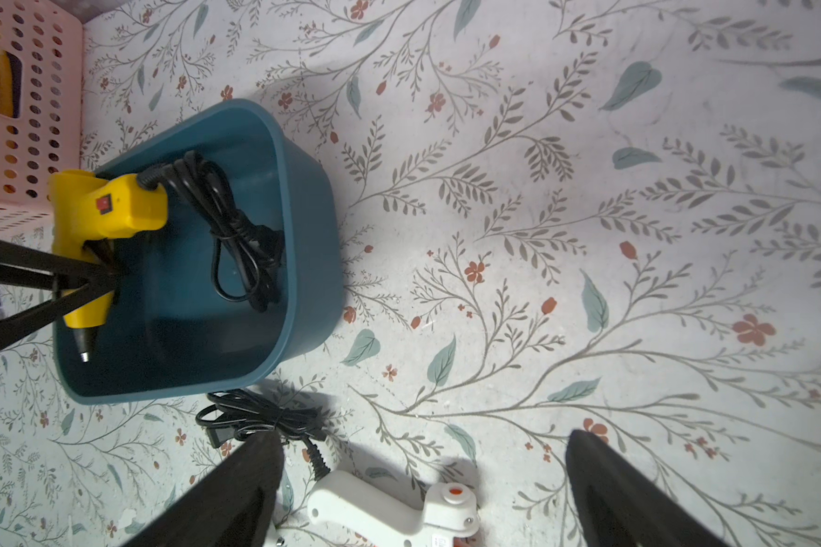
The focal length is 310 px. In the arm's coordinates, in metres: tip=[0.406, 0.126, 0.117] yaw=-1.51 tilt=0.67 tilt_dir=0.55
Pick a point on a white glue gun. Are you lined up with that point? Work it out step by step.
White glue gun: at (410, 534)
Going straight down, the gripper lands at: (486, 380)
Error right in the image ≈ -0.043 m
Error up in the image ≈ -0.082 m
Image right, in the arm's axes = (cos(yaw), sin(yaw)) = (cos(-1.51), sin(-1.51)) = (0.061, -0.998)
Image up, in the arm's axes = (-sin(yaw), cos(yaw)) = (0.998, 0.061)
Move = error right * image right + error up * image up = -0.043 * (0.061, -0.998) + (-0.082) * (0.998, 0.061) = (-0.084, 0.038) m
Target = tip + move = (0.406, 0.126) + (-0.084, 0.038) = (0.322, 0.164) m
Distance to move = sqrt((-0.084)^2 + 0.038^2) = 0.092 m
Lined up (within 0.02 m)? 0.092 >= 0.02, so no
